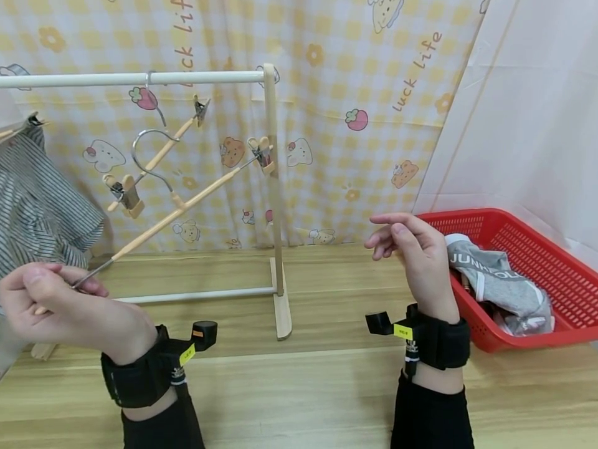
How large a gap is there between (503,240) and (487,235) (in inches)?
1.77

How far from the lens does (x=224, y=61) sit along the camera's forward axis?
1.577ft

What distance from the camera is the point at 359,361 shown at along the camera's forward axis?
491 millimetres

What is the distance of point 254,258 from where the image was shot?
706 millimetres

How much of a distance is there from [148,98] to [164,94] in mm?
36

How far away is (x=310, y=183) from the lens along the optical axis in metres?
0.641

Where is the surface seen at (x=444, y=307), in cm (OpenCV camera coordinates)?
(15.6, 9.9, 32.0)

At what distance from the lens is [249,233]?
0.704 metres

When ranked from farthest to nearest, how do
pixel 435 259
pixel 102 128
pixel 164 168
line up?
pixel 164 168 → pixel 102 128 → pixel 435 259

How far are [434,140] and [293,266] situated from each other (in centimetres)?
42.2

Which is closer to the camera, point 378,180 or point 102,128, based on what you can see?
point 102,128

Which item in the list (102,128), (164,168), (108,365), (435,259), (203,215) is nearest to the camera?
(108,365)

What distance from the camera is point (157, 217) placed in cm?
64.7

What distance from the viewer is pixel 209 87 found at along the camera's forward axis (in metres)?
0.489

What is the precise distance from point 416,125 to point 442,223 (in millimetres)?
270

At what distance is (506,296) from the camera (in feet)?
1.572

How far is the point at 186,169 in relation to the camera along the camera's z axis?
56.8 centimetres

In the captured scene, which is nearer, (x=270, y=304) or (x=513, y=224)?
(x=270, y=304)

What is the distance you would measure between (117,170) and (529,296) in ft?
2.544

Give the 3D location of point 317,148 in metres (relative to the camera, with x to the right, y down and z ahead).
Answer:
(0.037, -0.167, 0.577)

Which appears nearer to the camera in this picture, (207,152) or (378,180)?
(207,152)

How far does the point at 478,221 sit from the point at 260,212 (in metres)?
0.520

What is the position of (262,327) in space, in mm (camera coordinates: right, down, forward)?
(-68, 211, 537)
